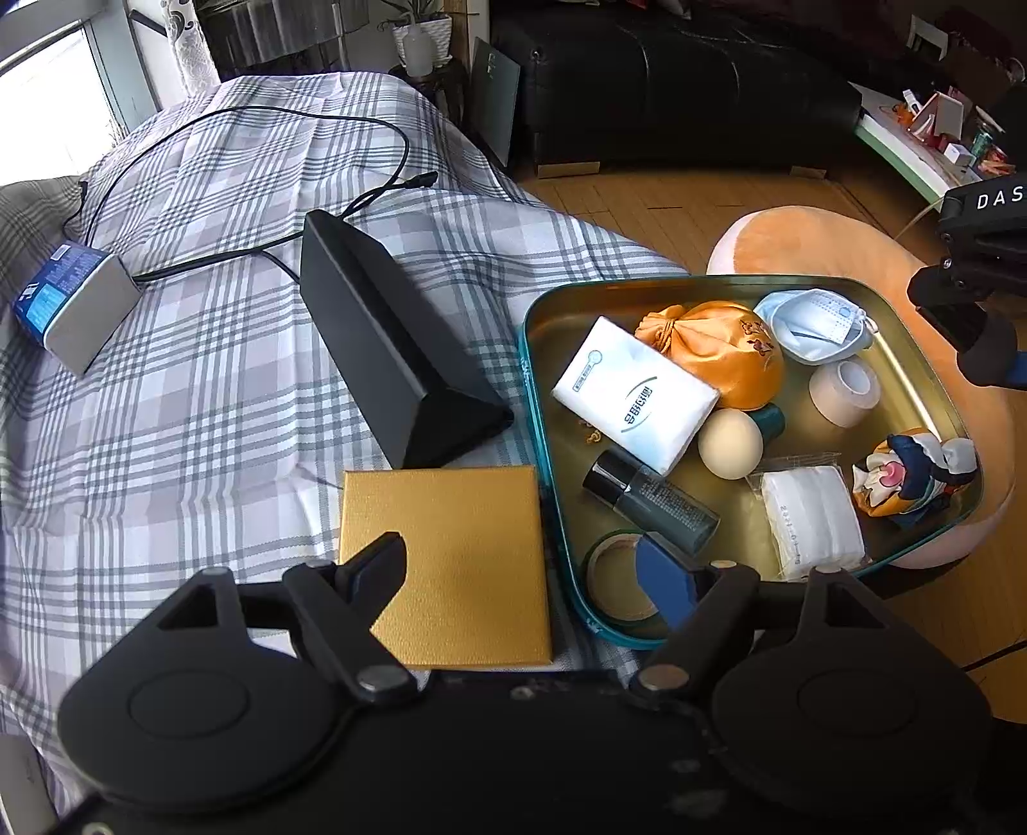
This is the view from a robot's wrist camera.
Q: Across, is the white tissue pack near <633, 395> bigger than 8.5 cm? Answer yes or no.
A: no
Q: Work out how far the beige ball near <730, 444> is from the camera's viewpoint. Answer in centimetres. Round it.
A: 23 cm
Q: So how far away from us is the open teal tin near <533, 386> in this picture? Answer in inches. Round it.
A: 9 in
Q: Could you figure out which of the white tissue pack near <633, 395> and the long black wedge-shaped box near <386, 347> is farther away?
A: the white tissue pack
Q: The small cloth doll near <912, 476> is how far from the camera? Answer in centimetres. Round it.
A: 20 cm
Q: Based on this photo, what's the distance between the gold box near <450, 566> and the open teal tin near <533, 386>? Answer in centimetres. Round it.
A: 10 cm
